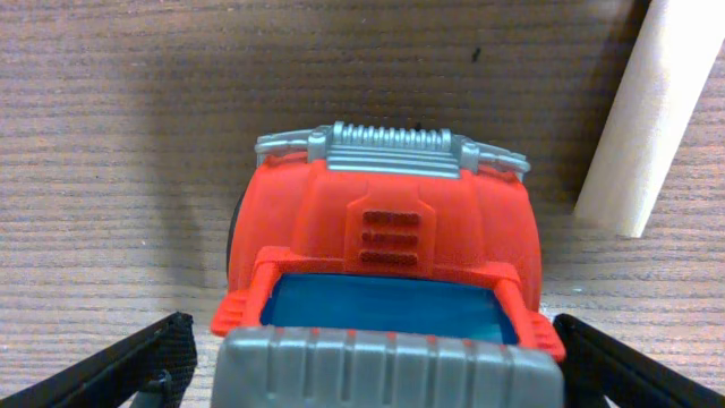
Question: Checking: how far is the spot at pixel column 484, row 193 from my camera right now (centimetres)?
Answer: 6.4 cm

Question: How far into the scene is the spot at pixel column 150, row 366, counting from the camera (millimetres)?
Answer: 78 mm

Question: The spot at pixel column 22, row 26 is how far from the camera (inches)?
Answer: 3.7 in

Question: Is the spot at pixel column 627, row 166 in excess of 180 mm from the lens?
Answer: no

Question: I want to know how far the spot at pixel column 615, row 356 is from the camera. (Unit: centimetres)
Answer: 7.2 cm

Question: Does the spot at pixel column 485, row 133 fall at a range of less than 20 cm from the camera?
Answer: yes

